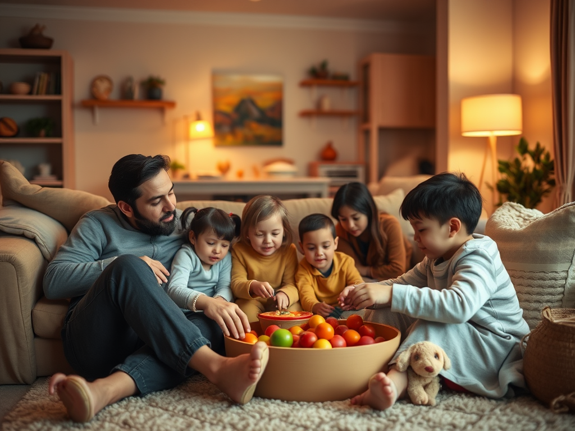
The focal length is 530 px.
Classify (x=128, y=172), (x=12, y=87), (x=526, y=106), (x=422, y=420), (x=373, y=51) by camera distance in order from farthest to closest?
(x=373, y=51), (x=12, y=87), (x=526, y=106), (x=128, y=172), (x=422, y=420)

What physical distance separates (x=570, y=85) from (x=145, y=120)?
13.5 feet

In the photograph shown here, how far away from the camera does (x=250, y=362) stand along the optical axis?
1476 mm

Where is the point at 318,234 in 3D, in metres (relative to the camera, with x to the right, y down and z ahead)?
(0.13, 0.08, 2.17)

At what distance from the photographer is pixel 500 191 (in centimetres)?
394

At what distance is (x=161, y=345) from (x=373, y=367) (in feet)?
2.14

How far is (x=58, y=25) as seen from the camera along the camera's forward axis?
5.52 meters

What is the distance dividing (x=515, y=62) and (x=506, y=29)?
0.97 feet

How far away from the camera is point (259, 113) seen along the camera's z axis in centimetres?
593

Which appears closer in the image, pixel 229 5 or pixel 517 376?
pixel 517 376

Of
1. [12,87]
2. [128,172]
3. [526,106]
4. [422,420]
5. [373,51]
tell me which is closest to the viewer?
[422,420]

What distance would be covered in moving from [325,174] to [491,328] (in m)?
4.24

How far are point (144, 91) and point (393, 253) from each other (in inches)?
162

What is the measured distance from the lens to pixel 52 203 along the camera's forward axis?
2.37 m

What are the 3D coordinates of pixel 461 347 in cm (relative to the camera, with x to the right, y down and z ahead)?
(55, 42, 166)

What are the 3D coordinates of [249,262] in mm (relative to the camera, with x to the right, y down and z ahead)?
(-160, 195, 2191)

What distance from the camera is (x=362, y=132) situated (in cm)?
617

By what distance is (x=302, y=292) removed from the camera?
2168 mm

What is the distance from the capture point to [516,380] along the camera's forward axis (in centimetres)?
162

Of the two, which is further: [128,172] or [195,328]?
[128,172]

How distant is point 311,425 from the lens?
1.45 meters

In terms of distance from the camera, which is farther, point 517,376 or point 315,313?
point 315,313

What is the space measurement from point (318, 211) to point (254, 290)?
0.81m
